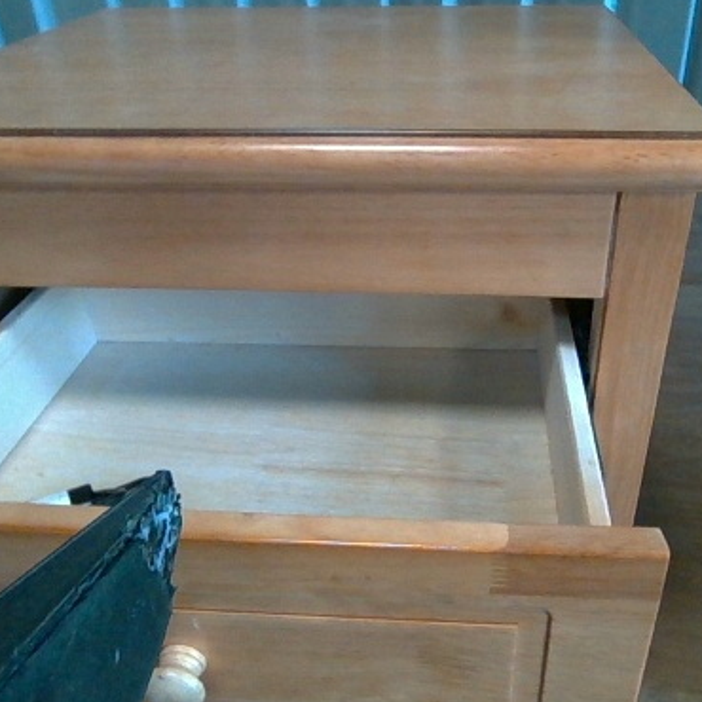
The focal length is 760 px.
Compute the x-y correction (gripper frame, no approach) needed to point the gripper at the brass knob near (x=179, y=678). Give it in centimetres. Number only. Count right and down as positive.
[-9.7, 19.0]
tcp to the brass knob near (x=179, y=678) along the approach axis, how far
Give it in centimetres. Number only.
10.2
